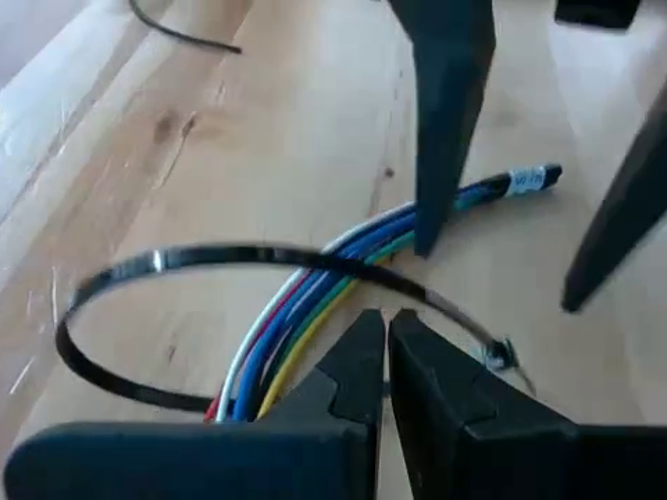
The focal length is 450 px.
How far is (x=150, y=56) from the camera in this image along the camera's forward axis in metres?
0.228

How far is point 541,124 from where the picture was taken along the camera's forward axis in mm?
219

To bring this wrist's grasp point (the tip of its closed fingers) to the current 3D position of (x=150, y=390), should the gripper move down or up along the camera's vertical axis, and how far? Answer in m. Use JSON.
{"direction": "down", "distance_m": 0.021}

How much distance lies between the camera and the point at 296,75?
0.227 metres

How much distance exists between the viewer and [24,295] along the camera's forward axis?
5.73 inches

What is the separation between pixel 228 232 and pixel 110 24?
6.44 inches

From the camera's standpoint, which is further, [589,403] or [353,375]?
[589,403]

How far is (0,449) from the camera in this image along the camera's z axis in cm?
11.9

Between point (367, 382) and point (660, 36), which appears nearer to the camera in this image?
point (367, 382)

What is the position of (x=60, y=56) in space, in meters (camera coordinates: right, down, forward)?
(-0.136, -0.097, 0.225)

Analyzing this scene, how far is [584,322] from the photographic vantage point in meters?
0.153

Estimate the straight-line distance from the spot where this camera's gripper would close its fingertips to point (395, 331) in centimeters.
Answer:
1.9

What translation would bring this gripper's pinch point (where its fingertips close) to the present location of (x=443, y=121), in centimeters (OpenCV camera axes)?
(1.7, -5.3, 0.5)

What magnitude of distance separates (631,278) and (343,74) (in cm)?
16.1

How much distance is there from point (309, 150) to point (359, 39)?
98 mm

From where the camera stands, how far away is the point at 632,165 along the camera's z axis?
10.2cm

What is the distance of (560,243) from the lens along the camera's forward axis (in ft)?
0.569

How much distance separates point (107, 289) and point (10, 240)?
0.043 metres

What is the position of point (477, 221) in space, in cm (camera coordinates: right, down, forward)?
(5.7, -1.1, 17.7)

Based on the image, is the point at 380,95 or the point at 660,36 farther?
the point at 660,36

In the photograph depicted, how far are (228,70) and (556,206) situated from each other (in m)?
0.167

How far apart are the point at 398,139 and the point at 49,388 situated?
161mm

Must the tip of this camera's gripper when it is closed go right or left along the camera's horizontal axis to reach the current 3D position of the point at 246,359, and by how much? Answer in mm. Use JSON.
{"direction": "left", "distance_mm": 37}

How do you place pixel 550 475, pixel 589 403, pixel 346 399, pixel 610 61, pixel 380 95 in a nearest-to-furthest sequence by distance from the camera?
pixel 550 475 → pixel 346 399 → pixel 589 403 → pixel 380 95 → pixel 610 61

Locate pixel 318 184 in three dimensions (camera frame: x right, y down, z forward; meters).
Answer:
(-0.006, -0.027, 0.183)

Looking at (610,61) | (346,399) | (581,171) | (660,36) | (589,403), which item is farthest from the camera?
(660,36)

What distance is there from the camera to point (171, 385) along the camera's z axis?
13.1cm
